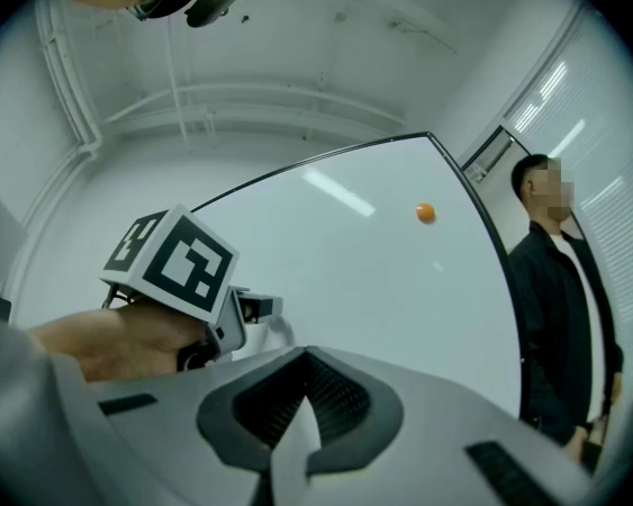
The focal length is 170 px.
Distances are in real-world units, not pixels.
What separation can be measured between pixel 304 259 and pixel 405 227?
17.4 cm

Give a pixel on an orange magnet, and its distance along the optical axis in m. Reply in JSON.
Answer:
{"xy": [426, 213], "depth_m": 0.246}

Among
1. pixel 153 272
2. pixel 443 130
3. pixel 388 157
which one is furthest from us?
pixel 443 130

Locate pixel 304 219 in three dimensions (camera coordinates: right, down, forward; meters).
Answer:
(-0.024, -0.065, 0.327)

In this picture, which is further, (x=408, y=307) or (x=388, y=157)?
(x=388, y=157)

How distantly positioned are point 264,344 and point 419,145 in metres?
0.509

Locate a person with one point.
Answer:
(559, 298)

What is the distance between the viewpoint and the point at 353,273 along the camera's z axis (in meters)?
0.251

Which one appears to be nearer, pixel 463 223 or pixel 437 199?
pixel 463 223

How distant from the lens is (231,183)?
133.7 cm

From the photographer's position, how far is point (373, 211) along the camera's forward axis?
0.285m

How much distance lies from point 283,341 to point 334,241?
0.591 feet

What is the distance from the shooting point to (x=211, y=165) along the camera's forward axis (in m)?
1.362

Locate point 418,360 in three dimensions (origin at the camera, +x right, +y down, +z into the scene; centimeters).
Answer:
(12.8, 13.2, 17.3)

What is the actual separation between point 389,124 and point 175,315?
8.621ft

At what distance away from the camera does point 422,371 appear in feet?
0.541

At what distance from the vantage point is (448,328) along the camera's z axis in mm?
176

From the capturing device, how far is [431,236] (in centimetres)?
23.4

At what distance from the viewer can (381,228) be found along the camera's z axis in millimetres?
267
